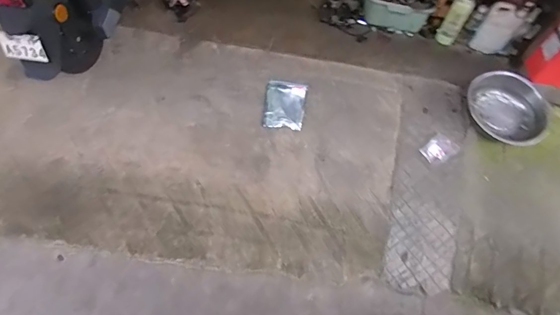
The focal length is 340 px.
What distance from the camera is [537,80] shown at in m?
1.63

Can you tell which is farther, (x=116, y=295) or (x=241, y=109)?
(x=241, y=109)

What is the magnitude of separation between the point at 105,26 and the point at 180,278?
41.59 inches

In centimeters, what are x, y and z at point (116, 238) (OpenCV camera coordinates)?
(-66.9, 33.0, 139.3)

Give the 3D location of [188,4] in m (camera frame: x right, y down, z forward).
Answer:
(-0.466, -0.784, 1.743)

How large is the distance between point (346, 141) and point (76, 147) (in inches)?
46.97

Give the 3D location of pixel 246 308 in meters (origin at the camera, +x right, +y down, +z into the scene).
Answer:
(-0.129, 0.580, 1.310)

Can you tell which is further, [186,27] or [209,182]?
[186,27]

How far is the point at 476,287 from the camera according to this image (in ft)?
4.53

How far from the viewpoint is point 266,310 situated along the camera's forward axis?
131.6 centimetres

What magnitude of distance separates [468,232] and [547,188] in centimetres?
40.3

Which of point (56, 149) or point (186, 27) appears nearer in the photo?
point (56, 149)

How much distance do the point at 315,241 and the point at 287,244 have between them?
0.381 feet

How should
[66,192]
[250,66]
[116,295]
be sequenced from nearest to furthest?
[116,295] → [66,192] → [250,66]

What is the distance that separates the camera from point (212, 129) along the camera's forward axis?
153.7cm

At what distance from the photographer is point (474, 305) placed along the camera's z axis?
140.2 centimetres

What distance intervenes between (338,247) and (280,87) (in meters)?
0.77

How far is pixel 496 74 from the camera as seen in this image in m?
1.54

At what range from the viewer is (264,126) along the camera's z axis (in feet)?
4.99

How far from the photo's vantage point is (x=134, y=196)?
1.43 metres

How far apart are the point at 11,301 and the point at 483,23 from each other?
2425 millimetres

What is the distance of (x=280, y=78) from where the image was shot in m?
1.65

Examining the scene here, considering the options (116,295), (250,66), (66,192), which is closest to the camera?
(116,295)
